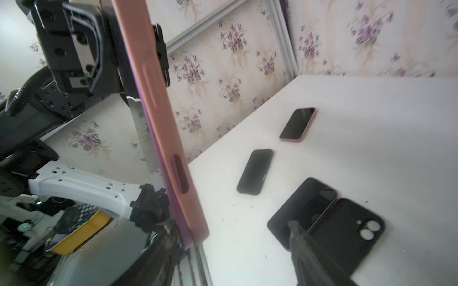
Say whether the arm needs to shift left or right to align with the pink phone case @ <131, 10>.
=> left
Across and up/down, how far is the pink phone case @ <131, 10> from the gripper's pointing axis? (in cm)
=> 4.2 left and 10.4 up
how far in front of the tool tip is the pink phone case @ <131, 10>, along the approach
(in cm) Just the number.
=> 1.8
